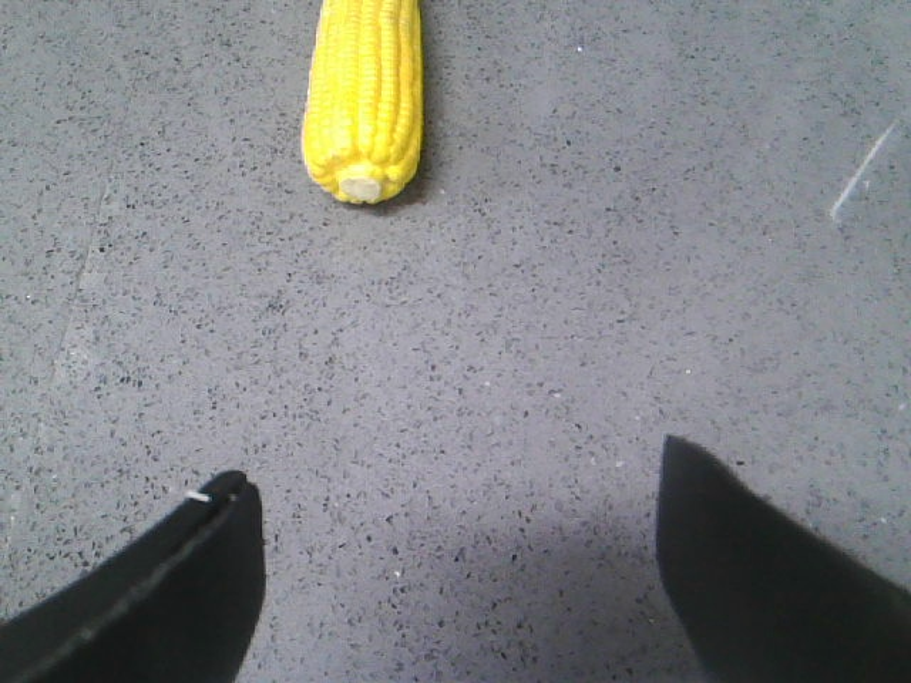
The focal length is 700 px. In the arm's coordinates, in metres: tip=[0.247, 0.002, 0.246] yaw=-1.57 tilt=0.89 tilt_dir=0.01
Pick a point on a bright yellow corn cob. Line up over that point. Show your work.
Bright yellow corn cob: pixel (365, 96)
Going straight down, the gripper lands at: (476, 633)
Offset right in the image ≈ -0.039 m
Offset up in the image ≈ 0.201 m
Image right, in the arm's axes = (cos(yaw), sin(yaw)) = (cos(-1.57), sin(-1.57)) = (0.001, -1.000)
Image up, in the arm's axes = (-sin(yaw), cos(yaw)) = (1.000, 0.001)
Move = offset right × image right + offset up × image up = -0.039 × (0.001, -1.000) + 0.201 × (1.000, 0.001) = (0.201, 0.039) m
New position = tip + move = (0.247, 0.002) + (0.201, 0.039) = (0.448, 0.041) m
Distance to move = √(0.201² + 0.039²) = 0.205 m
Already lined up (within 0.02 m)? 0.205 ≥ 0.02, so no
